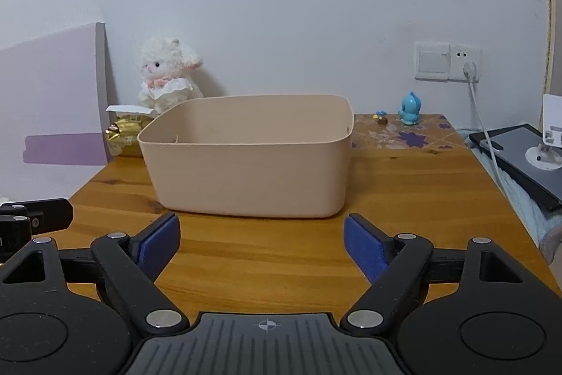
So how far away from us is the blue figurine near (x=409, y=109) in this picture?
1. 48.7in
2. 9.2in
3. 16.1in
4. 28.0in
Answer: 4
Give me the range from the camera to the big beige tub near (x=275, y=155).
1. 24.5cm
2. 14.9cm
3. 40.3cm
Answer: 3
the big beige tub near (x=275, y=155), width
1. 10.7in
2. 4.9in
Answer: 1
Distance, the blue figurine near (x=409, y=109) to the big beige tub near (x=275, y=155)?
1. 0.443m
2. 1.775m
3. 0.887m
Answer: 1
